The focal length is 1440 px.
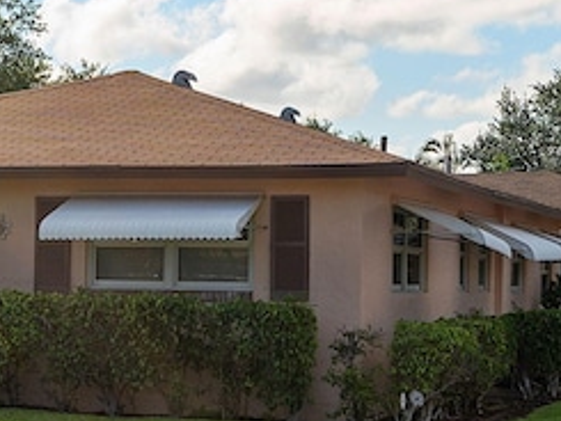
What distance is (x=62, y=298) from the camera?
55.2ft

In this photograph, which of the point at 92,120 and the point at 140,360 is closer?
the point at 140,360

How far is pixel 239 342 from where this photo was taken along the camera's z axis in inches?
639

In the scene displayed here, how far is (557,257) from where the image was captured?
2023 centimetres

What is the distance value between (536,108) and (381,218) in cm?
5132

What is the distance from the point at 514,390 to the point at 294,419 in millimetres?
5954

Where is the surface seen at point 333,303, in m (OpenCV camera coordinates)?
(0.61, 1.08, 16.99)

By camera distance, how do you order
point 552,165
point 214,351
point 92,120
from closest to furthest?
point 214,351 → point 92,120 → point 552,165

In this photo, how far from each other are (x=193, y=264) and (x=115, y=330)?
60.5 inches

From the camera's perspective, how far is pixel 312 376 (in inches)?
657

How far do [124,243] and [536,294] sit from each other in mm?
11822

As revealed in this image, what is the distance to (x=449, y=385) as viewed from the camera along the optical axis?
17469 mm

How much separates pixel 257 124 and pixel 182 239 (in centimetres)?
268

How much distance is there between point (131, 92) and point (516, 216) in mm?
7427

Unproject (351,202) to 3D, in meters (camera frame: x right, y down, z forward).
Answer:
(0.82, -0.09, 16.99)

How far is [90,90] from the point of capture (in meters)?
20.9

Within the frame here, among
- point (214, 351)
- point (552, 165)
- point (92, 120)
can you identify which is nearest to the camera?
point (214, 351)

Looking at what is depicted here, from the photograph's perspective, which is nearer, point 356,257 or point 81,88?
point 356,257

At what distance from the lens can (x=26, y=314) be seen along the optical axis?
16.8 meters

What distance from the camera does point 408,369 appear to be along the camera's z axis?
16327mm

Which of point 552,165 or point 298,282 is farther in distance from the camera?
point 552,165

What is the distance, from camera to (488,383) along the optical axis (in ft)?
61.6

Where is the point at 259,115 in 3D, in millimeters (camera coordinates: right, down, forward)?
(-278, -1258, 19213)
